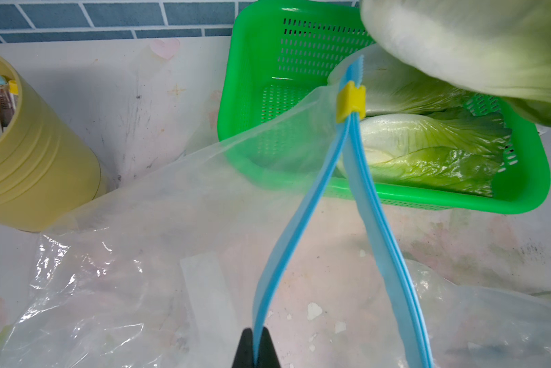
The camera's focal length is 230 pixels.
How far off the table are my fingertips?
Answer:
19.3 centimeters
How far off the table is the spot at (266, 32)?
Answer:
7.7 centimeters
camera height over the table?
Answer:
29.9 centimeters
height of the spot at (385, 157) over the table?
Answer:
9.2 centimeters
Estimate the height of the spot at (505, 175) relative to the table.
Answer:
7.8 centimeters
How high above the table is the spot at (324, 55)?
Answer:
5.4 centimeters
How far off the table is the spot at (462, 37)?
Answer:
20.0 centimeters
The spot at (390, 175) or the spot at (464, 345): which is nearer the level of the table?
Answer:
the spot at (464, 345)
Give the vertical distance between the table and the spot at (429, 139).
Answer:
10.8 centimeters
